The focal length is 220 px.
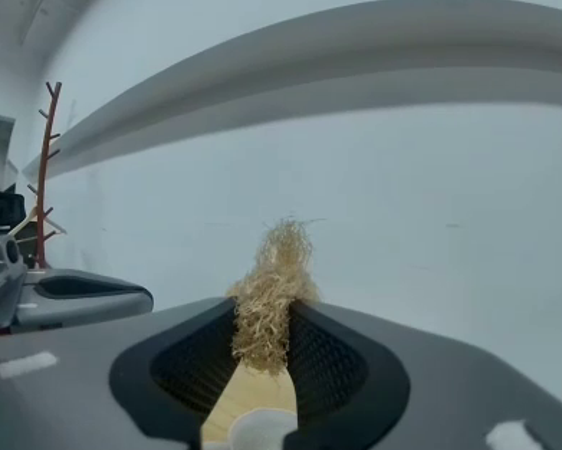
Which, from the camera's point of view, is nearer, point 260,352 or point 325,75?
point 260,352

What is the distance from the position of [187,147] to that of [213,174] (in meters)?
0.15

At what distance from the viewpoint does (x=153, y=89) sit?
52.0 cm

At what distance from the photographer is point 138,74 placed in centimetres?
47.6

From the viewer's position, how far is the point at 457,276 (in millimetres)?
383

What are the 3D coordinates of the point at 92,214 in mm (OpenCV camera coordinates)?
(-938, -20, 865)

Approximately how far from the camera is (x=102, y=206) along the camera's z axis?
817mm

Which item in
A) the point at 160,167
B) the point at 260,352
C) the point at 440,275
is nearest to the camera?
the point at 260,352

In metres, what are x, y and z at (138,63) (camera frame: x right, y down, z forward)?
(-0.444, -0.493, 0.478)

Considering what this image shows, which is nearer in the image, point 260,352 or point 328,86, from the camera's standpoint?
point 260,352

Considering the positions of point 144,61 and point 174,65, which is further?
point 144,61

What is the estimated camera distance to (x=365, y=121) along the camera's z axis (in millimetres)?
427

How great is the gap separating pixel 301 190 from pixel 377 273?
246 mm

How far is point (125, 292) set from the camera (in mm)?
158

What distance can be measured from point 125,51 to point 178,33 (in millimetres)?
323

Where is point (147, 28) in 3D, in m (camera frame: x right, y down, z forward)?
(-0.453, -0.663, 0.474)

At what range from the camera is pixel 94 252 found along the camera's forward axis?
2.865 ft

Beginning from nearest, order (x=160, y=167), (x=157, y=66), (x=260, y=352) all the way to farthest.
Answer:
(x=260, y=352)
(x=157, y=66)
(x=160, y=167)

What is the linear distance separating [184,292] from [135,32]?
95.0cm

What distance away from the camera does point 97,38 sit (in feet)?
2.15

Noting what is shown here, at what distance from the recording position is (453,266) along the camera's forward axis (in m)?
0.39

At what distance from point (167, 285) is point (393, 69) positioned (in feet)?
2.91

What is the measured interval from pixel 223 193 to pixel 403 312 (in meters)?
0.52
